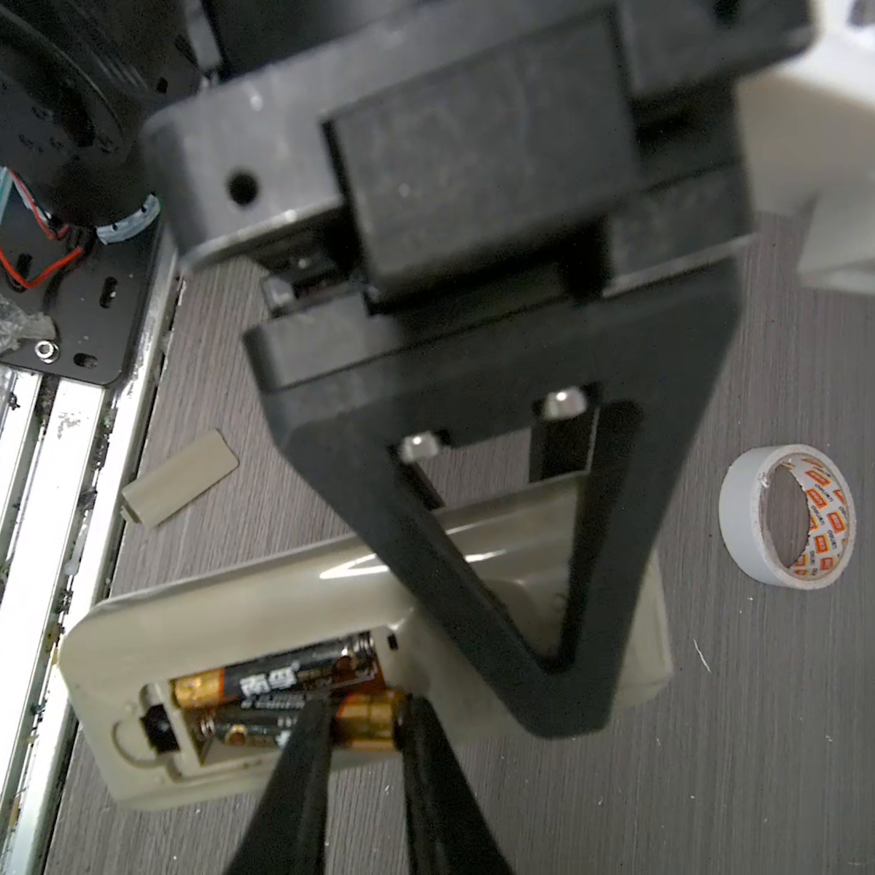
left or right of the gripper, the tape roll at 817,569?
right
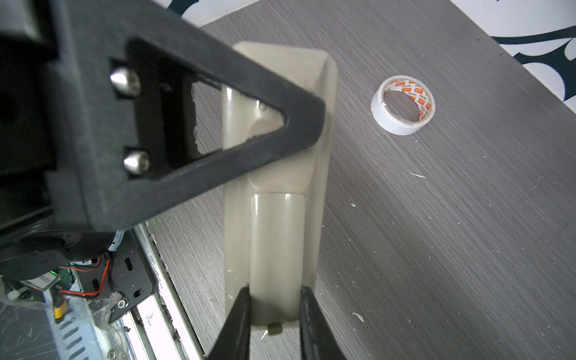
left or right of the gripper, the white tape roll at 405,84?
right
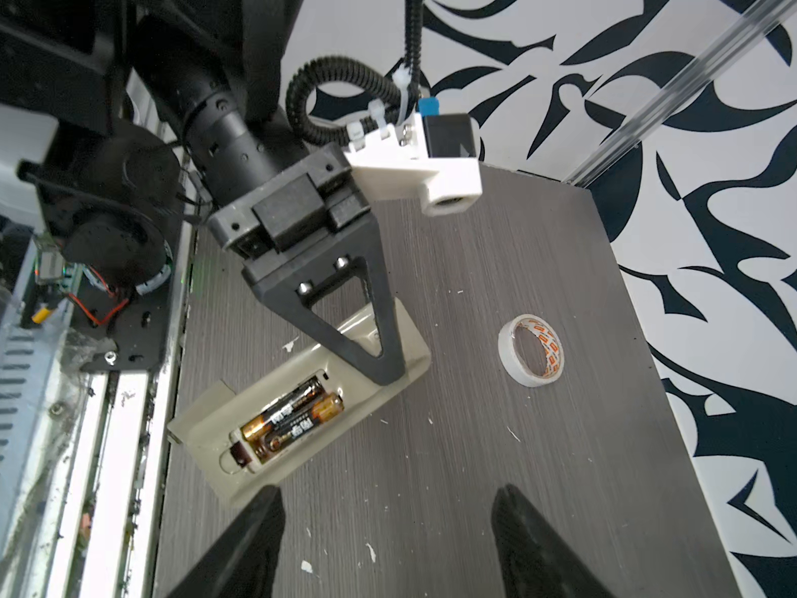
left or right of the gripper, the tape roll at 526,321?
right
